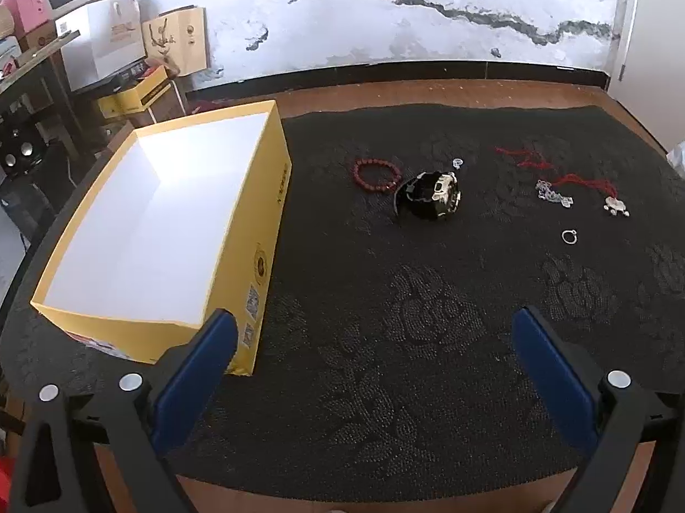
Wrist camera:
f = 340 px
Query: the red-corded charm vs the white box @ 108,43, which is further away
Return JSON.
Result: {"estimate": "white box"}
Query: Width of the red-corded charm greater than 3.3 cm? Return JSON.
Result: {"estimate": true}
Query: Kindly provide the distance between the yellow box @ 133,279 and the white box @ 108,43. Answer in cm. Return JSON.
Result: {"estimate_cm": 127.0}
